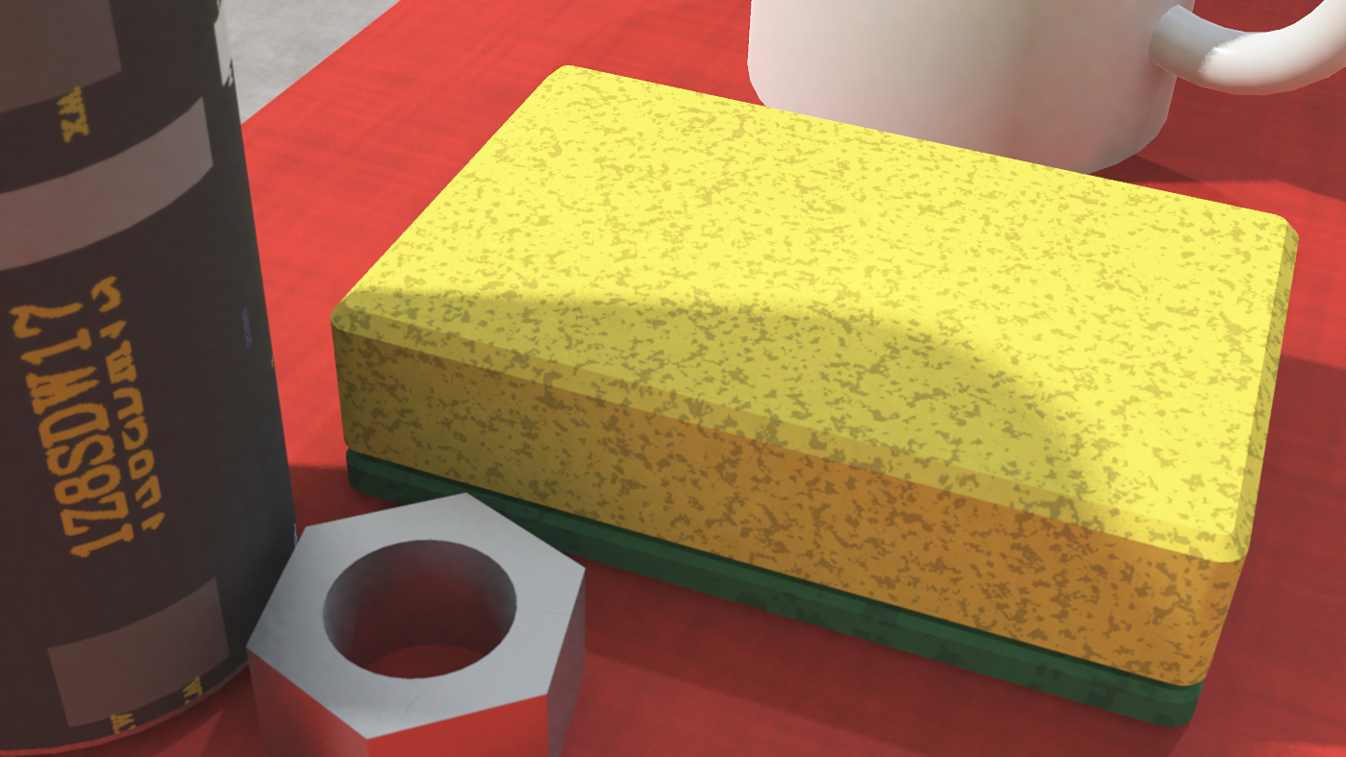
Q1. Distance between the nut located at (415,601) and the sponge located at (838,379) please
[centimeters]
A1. About 5.5 centimetres, straight-line.

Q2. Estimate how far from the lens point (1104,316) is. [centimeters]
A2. Its depth is about 21.0 centimetres.

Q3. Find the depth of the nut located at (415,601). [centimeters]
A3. Around 19.8 centimetres.

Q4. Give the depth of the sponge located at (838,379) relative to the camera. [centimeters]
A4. Depth: 19.8 centimetres.

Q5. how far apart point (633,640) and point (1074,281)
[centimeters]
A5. Approximately 7.1 centimetres.

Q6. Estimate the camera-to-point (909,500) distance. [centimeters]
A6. I'd estimate 19.0 centimetres.

